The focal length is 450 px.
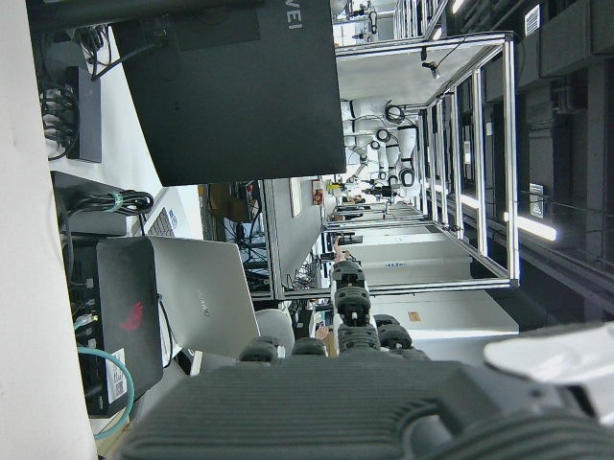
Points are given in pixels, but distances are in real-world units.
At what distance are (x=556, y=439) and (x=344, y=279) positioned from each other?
179 millimetres

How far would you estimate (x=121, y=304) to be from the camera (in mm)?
696

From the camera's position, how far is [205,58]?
25.24 inches

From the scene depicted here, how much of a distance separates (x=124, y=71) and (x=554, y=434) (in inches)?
30.39

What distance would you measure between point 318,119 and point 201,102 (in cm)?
18.0

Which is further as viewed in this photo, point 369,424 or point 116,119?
point 116,119

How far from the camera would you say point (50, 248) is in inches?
20.38

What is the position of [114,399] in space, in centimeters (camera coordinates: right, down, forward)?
(-28.4, 24.4, 65.2)

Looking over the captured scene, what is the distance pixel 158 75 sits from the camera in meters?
0.670

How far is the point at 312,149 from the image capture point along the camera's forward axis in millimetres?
685

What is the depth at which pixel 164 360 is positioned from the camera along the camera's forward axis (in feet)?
2.965

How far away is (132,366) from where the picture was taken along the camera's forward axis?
2.373 feet

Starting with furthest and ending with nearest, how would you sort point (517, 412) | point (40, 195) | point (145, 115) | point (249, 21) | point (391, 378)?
point (145, 115) > point (249, 21) > point (40, 195) > point (391, 378) > point (517, 412)

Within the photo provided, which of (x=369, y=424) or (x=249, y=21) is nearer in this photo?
(x=369, y=424)

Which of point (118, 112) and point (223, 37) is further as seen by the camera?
point (118, 112)

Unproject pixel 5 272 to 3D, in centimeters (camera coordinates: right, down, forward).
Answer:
(-31.3, 4.1, 45.8)

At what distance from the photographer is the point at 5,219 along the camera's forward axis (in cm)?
46.2

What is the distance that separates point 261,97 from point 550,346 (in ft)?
2.037

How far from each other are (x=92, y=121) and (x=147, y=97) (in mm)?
94

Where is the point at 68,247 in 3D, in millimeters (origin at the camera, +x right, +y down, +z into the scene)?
(-305, 18, 565)

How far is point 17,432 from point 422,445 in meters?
0.524

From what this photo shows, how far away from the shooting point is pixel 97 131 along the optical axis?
0.712 m

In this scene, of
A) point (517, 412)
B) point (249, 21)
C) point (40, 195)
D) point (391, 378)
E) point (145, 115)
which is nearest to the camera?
point (517, 412)
